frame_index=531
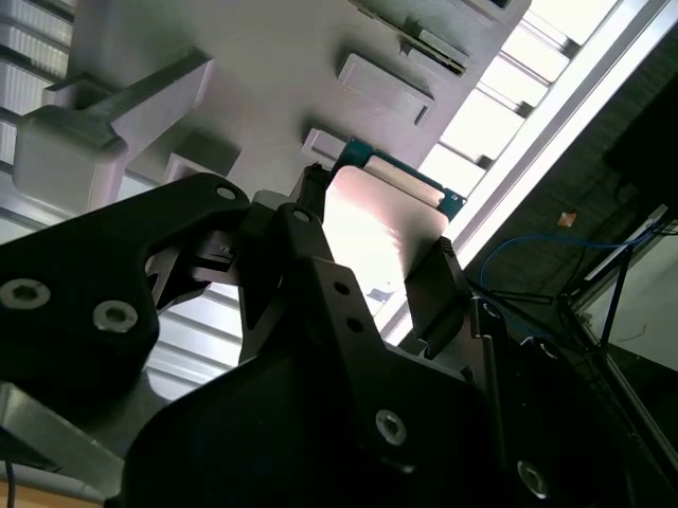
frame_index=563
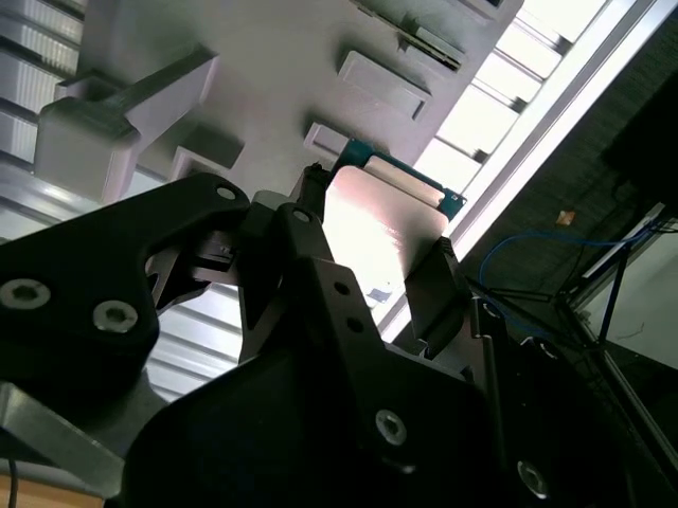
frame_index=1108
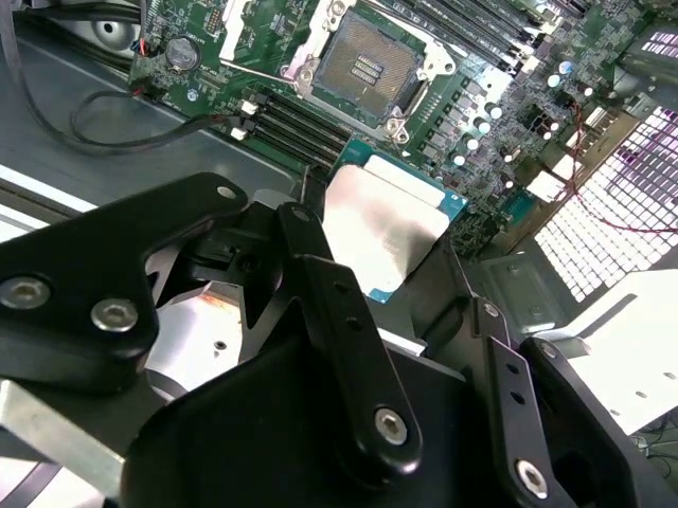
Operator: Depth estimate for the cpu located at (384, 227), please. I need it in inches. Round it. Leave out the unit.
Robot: 6
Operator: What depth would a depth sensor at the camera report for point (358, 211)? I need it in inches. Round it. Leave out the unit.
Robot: 6
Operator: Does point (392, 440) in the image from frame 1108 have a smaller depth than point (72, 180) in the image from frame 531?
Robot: Yes.
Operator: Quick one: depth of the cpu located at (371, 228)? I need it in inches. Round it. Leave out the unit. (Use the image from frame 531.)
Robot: 6
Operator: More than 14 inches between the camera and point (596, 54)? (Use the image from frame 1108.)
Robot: No.
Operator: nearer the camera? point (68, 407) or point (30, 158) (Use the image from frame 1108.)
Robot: point (68, 407)
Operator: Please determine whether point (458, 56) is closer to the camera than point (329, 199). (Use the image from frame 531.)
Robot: No.
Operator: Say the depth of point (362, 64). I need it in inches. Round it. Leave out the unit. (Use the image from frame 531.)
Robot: 9
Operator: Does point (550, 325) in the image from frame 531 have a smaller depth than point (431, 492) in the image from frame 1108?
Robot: No.
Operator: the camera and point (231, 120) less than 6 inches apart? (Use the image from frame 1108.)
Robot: No.
